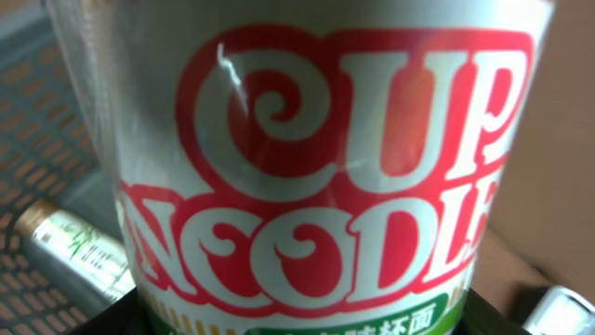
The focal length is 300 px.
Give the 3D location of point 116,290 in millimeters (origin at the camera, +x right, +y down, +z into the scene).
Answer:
(-243, 164, 399)

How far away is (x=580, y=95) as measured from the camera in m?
0.359

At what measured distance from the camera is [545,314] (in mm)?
495

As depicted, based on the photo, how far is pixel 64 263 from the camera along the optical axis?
39.6 cm

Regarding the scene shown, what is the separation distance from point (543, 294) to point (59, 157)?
0.788 meters

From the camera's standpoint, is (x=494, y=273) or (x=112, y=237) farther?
(x=494, y=273)

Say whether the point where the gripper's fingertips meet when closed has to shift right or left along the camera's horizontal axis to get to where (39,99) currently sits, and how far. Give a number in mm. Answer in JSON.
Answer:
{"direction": "left", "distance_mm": 269}

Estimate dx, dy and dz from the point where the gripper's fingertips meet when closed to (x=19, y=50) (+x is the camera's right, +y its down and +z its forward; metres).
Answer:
(-0.250, -0.139, 0.173)

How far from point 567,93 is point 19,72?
0.597 metres

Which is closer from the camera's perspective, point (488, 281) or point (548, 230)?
point (548, 230)

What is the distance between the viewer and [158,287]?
0.061 meters

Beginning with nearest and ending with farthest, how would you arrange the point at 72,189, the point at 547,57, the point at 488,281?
1. the point at 547,57
2. the point at 72,189
3. the point at 488,281

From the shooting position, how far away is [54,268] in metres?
0.404

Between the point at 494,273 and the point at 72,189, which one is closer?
the point at 72,189

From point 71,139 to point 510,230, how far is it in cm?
74.8

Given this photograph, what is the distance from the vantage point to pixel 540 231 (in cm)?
53.4

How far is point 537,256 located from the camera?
578 millimetres

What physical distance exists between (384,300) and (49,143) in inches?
17.41

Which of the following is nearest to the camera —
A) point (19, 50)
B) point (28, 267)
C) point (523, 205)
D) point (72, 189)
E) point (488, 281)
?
point (19, 50)

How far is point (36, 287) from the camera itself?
36.9 centimetres

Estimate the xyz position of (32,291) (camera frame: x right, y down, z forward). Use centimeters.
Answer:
(-31.8, 14.7, 35.7)

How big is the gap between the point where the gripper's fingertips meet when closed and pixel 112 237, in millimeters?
420

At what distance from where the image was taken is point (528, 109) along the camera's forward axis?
1.346 ft

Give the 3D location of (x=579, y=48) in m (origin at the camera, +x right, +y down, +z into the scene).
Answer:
(0.311, -0.132, 0.331)

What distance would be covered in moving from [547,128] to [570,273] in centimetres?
32.8

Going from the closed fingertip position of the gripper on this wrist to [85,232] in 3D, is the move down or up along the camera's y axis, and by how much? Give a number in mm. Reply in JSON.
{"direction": "down", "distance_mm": 52}

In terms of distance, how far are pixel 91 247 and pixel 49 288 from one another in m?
0.067
